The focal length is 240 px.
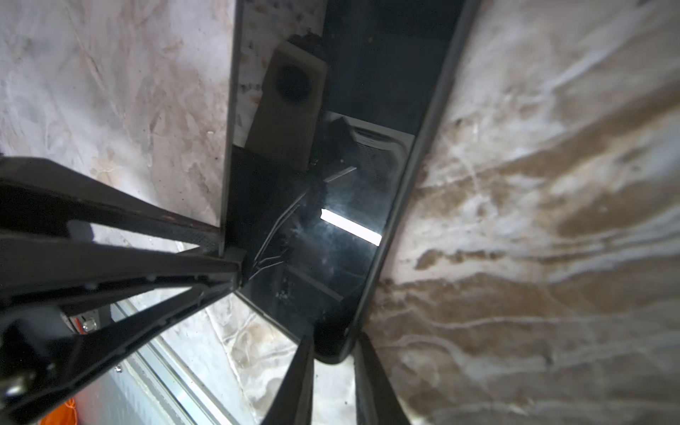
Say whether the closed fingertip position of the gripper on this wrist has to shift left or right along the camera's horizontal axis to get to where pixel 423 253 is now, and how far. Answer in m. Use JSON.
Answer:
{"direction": "right", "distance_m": 0.029}

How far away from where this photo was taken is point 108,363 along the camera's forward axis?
9.1 cm

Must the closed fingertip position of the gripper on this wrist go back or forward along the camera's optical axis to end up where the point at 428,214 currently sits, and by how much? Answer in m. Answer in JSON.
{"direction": "back", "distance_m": 0.020}

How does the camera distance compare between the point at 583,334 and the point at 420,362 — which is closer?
the point at 583,334

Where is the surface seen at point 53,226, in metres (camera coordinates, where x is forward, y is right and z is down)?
(0.089, -0.106, 0.005)

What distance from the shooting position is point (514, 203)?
63mm

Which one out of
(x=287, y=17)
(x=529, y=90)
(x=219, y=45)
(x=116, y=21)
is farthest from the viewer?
(x=116, y=21)

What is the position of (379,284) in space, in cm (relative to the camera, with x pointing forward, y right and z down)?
(8.7, 1.6, 2.5)

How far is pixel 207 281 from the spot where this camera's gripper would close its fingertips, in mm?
58

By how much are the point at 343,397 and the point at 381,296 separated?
0.054 meters

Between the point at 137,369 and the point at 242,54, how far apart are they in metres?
0.286

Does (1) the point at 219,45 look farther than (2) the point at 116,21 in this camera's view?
No

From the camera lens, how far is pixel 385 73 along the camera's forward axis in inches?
2.80

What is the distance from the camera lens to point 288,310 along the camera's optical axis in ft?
0.351

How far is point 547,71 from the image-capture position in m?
0.056

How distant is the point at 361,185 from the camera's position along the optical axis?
3.19 inches

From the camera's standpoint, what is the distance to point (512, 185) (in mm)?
63

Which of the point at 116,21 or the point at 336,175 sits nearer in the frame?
the point at 336,175

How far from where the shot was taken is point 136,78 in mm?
142

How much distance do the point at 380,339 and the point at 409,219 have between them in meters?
0.046

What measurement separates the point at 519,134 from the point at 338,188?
0.053 metres

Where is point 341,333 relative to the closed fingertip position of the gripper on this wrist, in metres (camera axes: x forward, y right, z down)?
(0.000, 0.003, -0.005)

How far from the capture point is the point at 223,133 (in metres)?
0.113

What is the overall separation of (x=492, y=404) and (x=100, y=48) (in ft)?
0.888

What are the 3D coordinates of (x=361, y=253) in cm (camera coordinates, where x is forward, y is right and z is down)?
(8.5, 0.9, 1.4)

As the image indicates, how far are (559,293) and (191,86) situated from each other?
162 millimetres

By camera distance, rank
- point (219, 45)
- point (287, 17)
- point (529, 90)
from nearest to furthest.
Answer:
point (529, 90)
point (287, 17)
point (219, 45)
